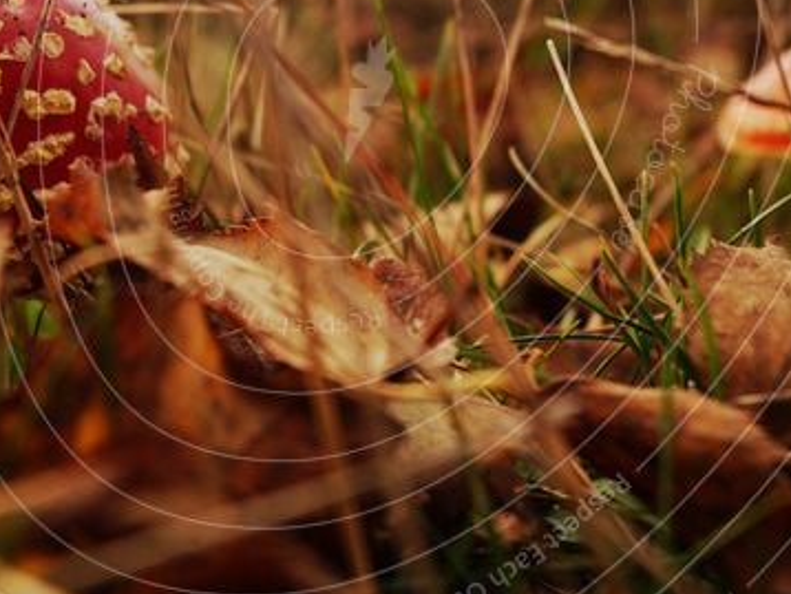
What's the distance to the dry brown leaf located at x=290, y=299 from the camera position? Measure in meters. 0.288 m.
